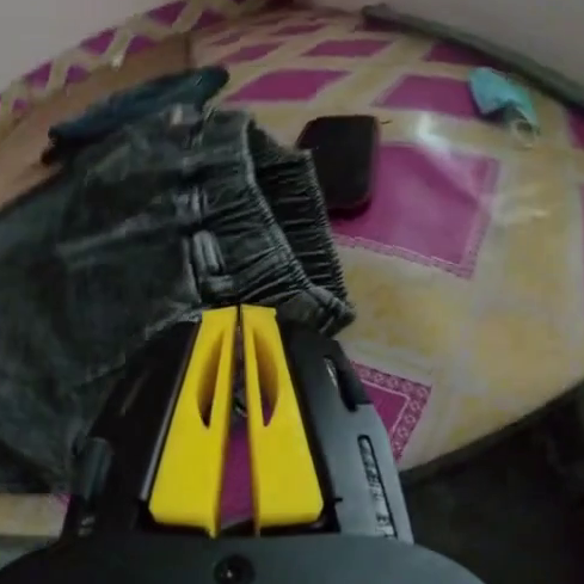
The point at <7, 411> sits 23.4 cm from the camera.
Measured in 3D, the distance from the point at <312, 14> to the point at <77, 45> is 150.2 cm.
The depth of the point at <110, 36> is 159.0 cm.
Measured in 3D, the distance from the point at <7, 411> to the point at <381, 352> is 34.3 cm.
The distance of the point at <276, 294> from the point at <269, 37> is about 120.0 cm.
The depth of the point at <312, 14> is 125.7 cm.
